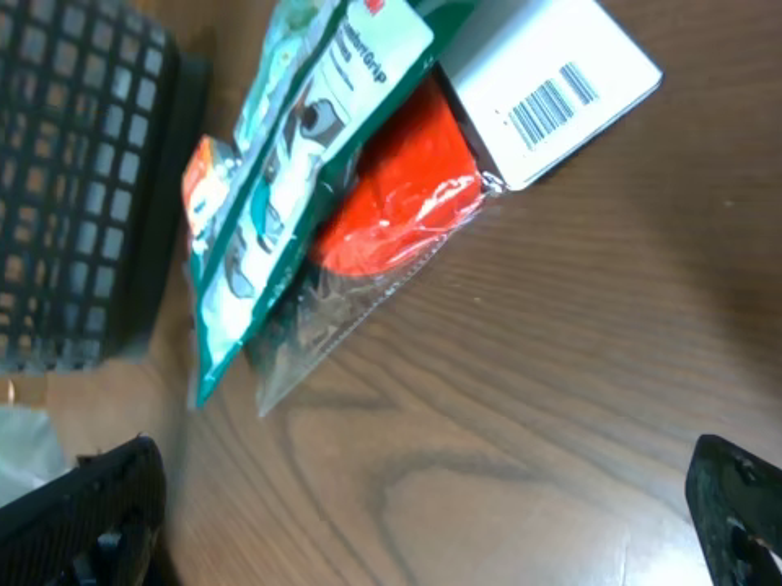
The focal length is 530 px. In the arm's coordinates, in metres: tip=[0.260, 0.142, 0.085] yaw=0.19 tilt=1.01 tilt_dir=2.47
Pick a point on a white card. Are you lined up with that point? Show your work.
White card: pixel (549, 72)
Going straight down, the gripper lands at: (653, 466)
Offset right in the picture ≈ -0.021 m
Offset up in the picture ≈ 0.149 m
Picture right, in the arm's axes = (cos(yaw), sin(yaw)) = (cos(0.19), sin(0.19)) = (0.982, 0.189)
Picture up, in the arm's axes = (-sin(yaw), cos(yaw)) = (-0.189, 0.982)
Move = offset right × picture right + offset up × picture up = -0.021 × (0.982, 0.189) + 0.149 × (-0.189, 0.982) = (-0.049, 0.142) m
Goal = tip + move = (0.260, 0.142) + (-0.049, 0.142) = (0.211, 0.284) m
Length of the move = √((-0.049)² + 0.142²) = 0.150 m
Lined up (within 0.02 m)? 0.150 ≥ 0.02, so no
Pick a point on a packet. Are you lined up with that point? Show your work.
Packet: pixel (373, 46)
Going straight down, the gripper lands at: (653, 466)
Offset right in the picture ≈ -0.078 m
Offset up in the picture ≈ 0.168 m
Picture right, in the arm's axes = (cos(yaw), sin(yaw)) = (cos(0.19), sin(0.19)) = (0.982, 0.189)
Picture up, in the arm's axes = (-sin(yaw), cos(yaw)) = (-0.189, 0.982)
Move = offset right × picture right + offset up × picture up = -0.078 × (0.982, 0.189) + 0.168 × (-0.189, 0.982) = (-0.108, 0.150) m
Goal = tip + move = (0.260, 0.142) + (-0.108, 0.150) = (0.152, 0.292) m
Length of the move = √((-0.108)² + 0.150²) = 0.185 m
Lined up (within 0.02 m)? 0.185 ≥ 0.02, so no
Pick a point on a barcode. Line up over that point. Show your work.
Barcode: pixel (543, 113)
Going straight down, the gripper lands at: (653, 466)
Offset right in the picture ≈ -0.026 m
Offset up in the picture ≈ 0.131 m
Picture right, in the arm's axes = (cos(yaw), sin(yaw)) = (cos(0.19), sin(0.19)) = (0.982, 0.189)
Picture up, in the arm's axes = (-sin(yaw), cos(yaw)) = (-0.189, 0.982)
Move = offset right × picture right + offset up × picture up = -0.026 × (0.982, 0.189) + 0.131 × (-0.189, 0.982) = (-0.050, 0.124) m
Goal = tip + move = (0.260, 0.142) + (-0.050, 0.124) = (0.210, 0.266) m
Length of the move = √((-0.050)² + 0.124²) = 0.134 m
Lined up already (within 0.02 m)? 0.134 ≥ 0.02, so no
